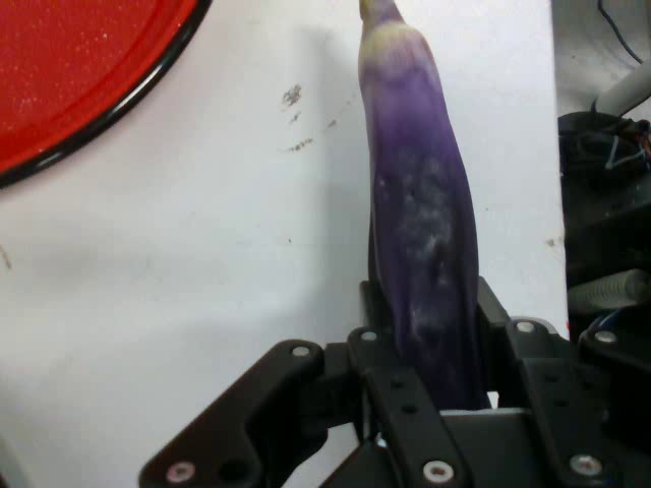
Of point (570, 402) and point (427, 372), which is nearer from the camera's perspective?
point (570, 402)

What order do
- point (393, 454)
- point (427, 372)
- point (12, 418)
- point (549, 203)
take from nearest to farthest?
point (393, 454), point (427, 372), point (12, 418), point (549, 203)

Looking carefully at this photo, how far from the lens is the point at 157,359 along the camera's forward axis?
21.1 centimetres

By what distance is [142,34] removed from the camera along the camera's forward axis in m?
0.228

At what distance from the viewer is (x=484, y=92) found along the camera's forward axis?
238 mm

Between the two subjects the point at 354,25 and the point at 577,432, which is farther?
the point at 354,25

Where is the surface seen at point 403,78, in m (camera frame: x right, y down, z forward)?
(0.020, -0.043, 0.162)

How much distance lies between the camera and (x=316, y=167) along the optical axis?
22.8 centimetres

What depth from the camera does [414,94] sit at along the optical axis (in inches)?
6.33

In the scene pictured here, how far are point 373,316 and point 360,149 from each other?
86 mm

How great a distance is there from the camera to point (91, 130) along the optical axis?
21.9cm

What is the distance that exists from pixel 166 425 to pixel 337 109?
12.9 centimetres

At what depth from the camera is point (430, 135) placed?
0.164 m

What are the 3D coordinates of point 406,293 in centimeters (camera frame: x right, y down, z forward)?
(2.1, 1.3, 16.1)

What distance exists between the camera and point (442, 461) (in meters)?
0.094

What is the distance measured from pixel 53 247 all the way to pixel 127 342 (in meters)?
0.042

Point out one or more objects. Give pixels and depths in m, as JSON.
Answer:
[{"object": "eggplant", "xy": [422, 224], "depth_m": 0.164}]

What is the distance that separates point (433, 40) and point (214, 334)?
14.0 centimetres
